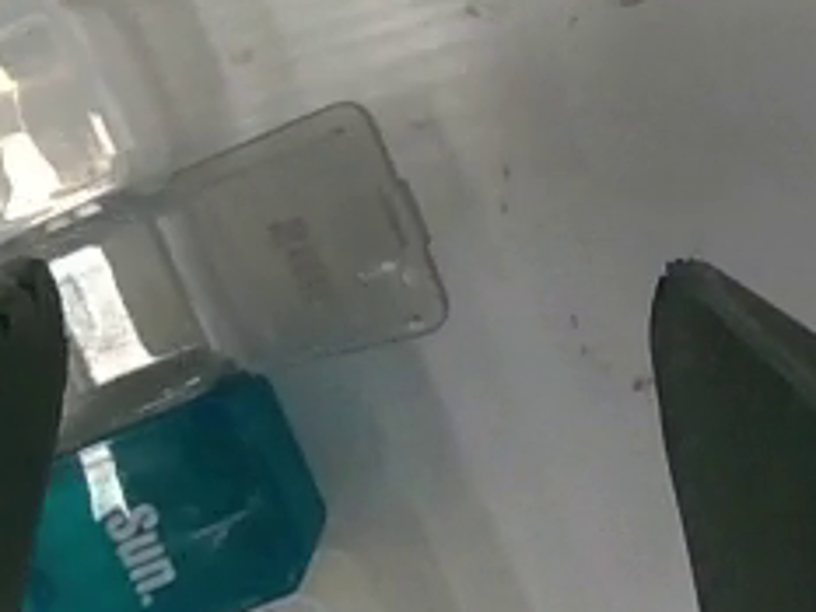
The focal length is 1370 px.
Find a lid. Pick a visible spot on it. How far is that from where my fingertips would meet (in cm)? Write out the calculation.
Where the fingertips would meet: pixel (359, 290), depth ≈ 14.9 cm
Lid: pixel (292, 232), depth ≈ 17.4 cm
Forward = object depth - fingertip depth = 17.4 - 14.9 = 2.5 cm
Right of the fingertips ≈ -0.9 cm
Down from the fingertips ≈ -0.4 cm
Distance = sqrt(forward^2 + right^2 + down^2) = sqrt(2.5^2 + (-0.9)^2 + (-0.4)^2) = 2.7 cm
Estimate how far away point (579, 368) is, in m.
0.192
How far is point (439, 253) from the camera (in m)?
0.193
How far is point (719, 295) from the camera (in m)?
0.130
